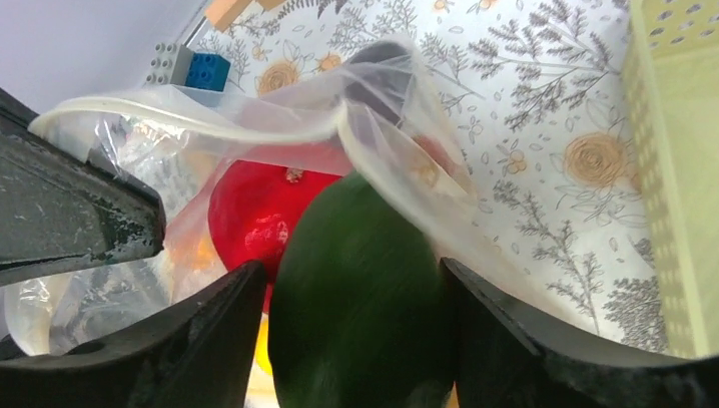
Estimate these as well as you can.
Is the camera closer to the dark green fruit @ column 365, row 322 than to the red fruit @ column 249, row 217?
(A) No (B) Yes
B
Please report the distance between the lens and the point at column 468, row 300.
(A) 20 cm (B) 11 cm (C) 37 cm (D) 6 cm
B
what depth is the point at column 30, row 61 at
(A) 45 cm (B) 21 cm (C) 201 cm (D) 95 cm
A
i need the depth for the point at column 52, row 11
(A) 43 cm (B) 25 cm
A
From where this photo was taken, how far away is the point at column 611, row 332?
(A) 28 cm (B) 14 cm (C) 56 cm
A
